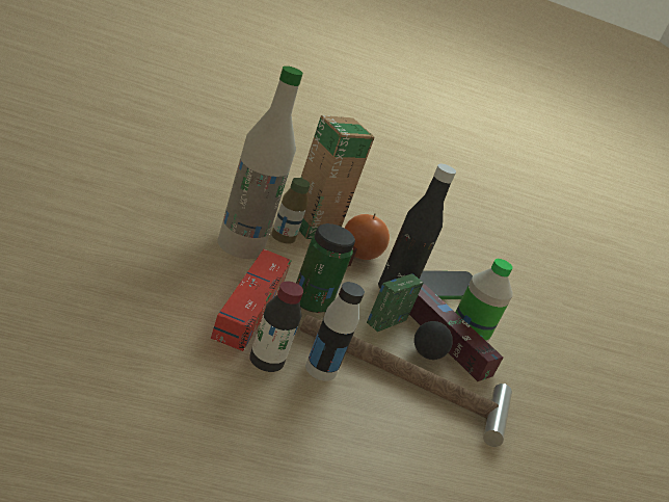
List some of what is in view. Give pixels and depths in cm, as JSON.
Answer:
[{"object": "bottle", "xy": [262, 174], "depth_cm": 109.4}, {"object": "box", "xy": [250, 300], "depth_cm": 101.0}]

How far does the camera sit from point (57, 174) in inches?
47.60

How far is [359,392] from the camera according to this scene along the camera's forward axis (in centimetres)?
98.4

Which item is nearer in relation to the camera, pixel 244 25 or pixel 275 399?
pixel 275 399

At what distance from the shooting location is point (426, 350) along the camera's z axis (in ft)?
3.498

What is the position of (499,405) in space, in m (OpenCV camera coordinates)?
(0.226, 0.213, 1.008)

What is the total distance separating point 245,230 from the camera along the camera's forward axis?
1142 mm

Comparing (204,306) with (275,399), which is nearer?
(275,399)

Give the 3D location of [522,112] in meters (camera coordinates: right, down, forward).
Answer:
(0.624, -0.460, 2.440)

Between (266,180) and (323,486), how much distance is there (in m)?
0.466

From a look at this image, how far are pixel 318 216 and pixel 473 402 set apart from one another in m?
0.430

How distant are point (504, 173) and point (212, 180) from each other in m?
0.848

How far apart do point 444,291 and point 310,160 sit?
1.048 feet

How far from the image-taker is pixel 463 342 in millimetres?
1097

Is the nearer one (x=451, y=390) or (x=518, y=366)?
(x=451, y=390)

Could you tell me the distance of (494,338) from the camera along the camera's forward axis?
47.30 inches

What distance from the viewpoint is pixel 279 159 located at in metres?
1.086

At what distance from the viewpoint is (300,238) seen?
1.278 m
